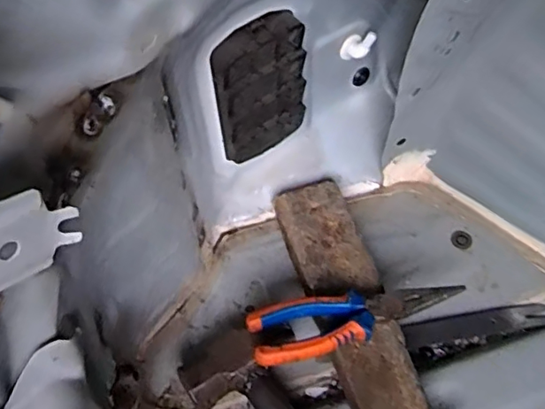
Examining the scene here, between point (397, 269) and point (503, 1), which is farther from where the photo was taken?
point (397, 269)

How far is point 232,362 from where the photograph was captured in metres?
0.493

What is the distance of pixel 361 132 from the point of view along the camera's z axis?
2.187 ft

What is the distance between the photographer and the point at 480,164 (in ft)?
1.892

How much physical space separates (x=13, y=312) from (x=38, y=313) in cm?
1.4

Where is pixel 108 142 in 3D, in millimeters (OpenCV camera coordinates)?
(-94, -36, 317)

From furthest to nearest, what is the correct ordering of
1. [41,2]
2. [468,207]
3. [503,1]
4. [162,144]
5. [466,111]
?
[468,207]
[466,111]
[503,1]
[162,144]
[41,2]

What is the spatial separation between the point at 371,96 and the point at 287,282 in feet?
0.830

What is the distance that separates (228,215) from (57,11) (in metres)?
0.410

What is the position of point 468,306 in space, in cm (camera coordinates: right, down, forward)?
(19.9, 10.4, 56.1)

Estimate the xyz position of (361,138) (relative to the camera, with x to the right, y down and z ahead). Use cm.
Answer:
(10.7, -7.9, 66.6)

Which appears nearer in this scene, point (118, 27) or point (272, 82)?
point (118, 27)

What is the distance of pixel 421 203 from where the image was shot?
636mm

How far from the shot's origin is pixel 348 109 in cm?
66.2

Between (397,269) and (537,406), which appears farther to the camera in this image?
(397,269)

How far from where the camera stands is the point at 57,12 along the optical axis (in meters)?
0.220

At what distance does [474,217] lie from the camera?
2.031 feet

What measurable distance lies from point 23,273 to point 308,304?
1.001 feet

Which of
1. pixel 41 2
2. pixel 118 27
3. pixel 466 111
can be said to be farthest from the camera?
pixel 466 111

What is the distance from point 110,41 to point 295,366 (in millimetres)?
382

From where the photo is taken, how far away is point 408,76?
0.498 m

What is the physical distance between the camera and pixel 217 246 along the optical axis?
2.012 feet

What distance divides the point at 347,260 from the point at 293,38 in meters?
0.220
